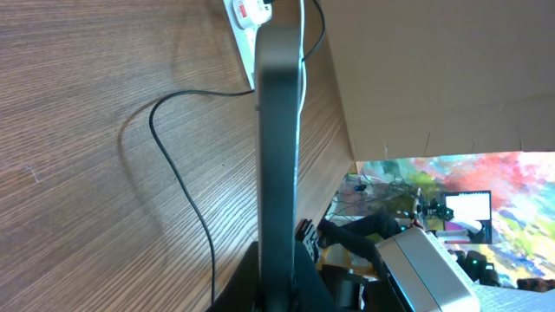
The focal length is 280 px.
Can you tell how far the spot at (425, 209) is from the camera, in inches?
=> 86.5 inches
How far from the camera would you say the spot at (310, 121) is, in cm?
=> 69.3 centimeters
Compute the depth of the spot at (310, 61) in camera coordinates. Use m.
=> 0.708 meters
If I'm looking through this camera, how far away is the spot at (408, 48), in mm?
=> 708 millimeters
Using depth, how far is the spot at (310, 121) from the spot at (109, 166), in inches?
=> 19.1 inches
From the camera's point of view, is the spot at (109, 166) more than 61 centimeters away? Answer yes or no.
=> No
